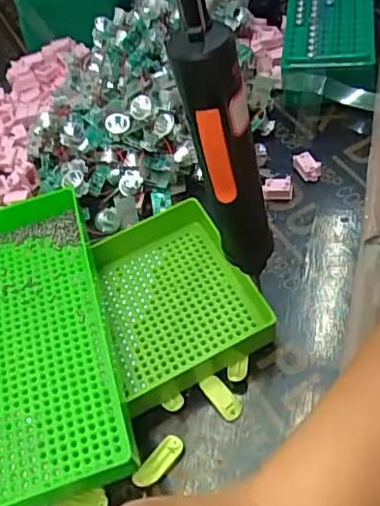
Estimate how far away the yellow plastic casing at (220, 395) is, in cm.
41.6
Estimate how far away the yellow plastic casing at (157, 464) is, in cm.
39.2
